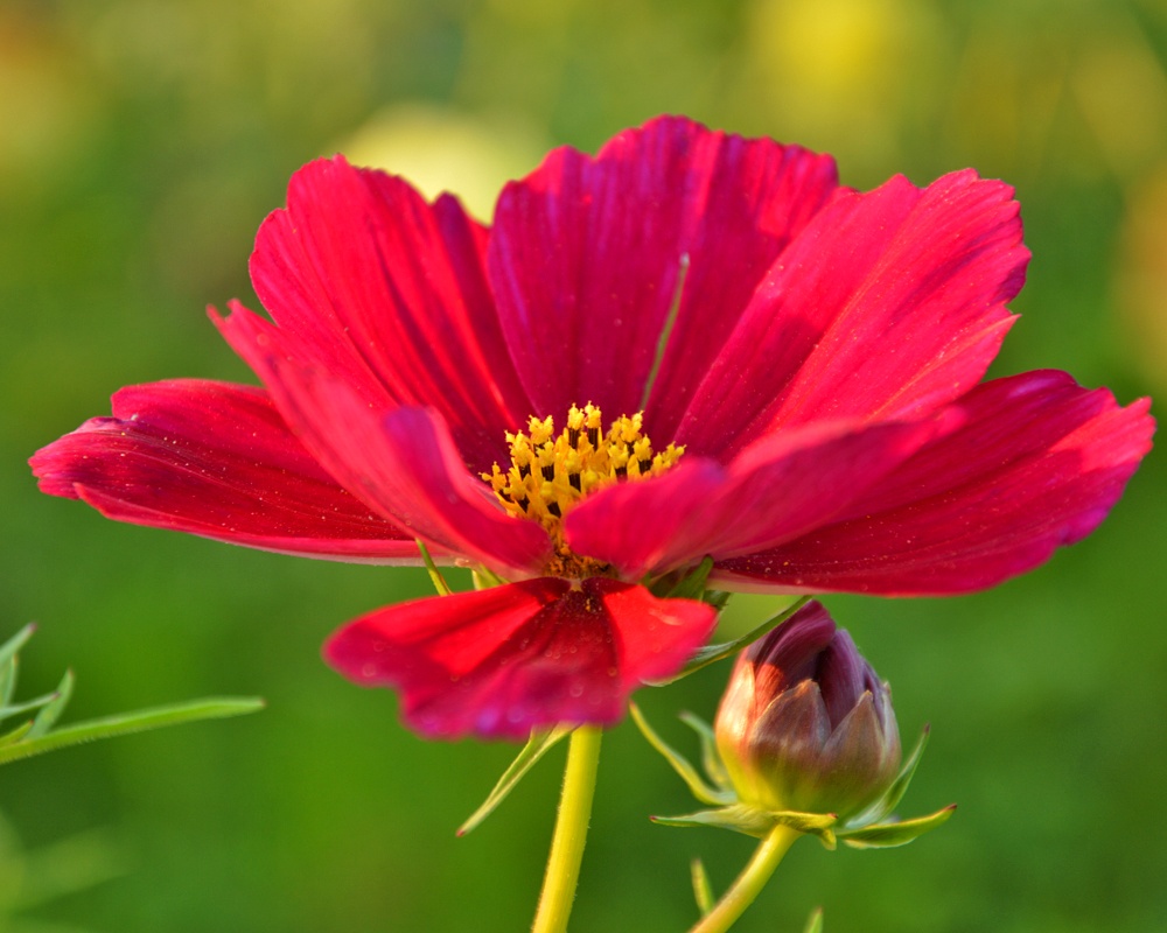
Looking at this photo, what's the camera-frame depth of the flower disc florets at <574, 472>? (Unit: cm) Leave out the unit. 15.4
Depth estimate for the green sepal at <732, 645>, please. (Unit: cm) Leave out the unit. 12.6
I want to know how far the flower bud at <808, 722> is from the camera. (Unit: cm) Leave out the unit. 13.9
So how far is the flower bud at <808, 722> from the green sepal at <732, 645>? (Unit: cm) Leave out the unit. 1.5
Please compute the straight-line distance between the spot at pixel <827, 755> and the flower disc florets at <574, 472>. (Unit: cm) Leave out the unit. 2.8
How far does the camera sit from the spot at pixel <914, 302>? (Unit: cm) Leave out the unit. 14.6
